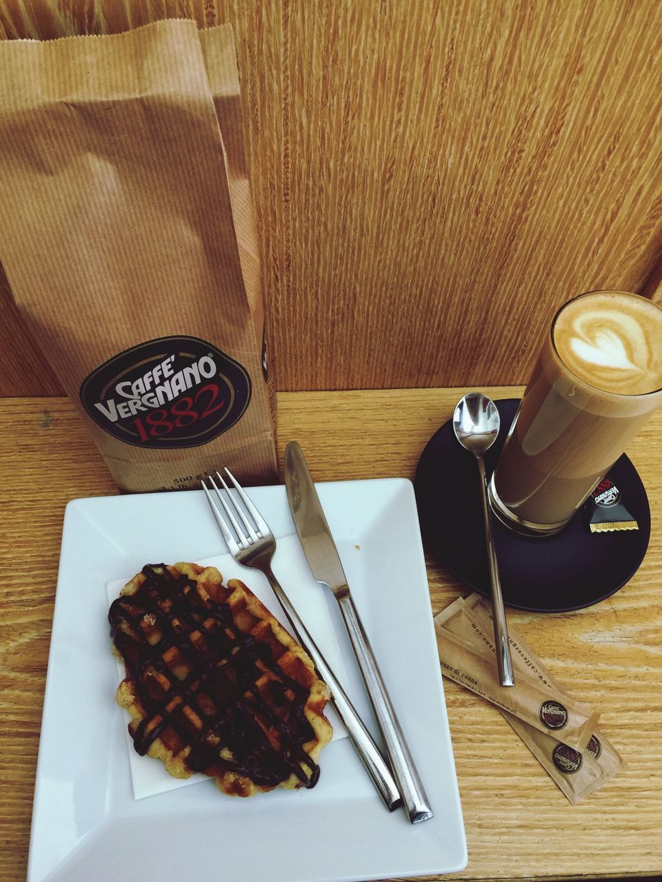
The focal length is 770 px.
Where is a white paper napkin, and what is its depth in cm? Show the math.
Pixel: (261, 588)
Opposite edges: (133, 794), (309, 572)
Size in pixels = sqrt((309 - 133)^2 + (794 - 572)^2) = 283 px
Real size ≈ 14.5 cm
Distance from the camera = focal length * real size / size in pixels = 770 * 14.5 / 283 = 39.5 cm
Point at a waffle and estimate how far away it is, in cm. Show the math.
Pixel: (216, 682)
Opposite edges: (132, 579), (305, 786)
Size in pixels = sqrt((305 - 132)^2 + (786 - 579)^2) = 270 px
Real size ≈ 12.7 cm
Distance from the camera = focal length * real size / size in pixels = 770 * 12.7 / 270 = 36.2 cm
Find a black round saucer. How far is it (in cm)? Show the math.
Pixel: (518, 556)
Opposite edges: (414, 485), (631, 577)
Size in pixels = sqrt((631 - 414)^2 + (577 - 485)^2) = 236 px
Real size ≈ 12.7 cm
Distance from the camera = focal length * real size / size in pixels = 770 * 12.7 / 236 = 41.4 cm
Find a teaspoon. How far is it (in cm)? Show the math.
Pixel: (476, 442)
Opposite edges: (472, 391), (506, 685)
Size in pixels = sqrt((506 - 472)^2 + (685 - 391)^2) = 296 px
Real size ≈ 17.2 cm
Distance from the camera = focal length * real size / size in pixels = 770 * 17.2 / 296 = 44.7 cm
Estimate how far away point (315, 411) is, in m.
0.48
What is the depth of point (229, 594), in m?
0.39
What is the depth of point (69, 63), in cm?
29.6
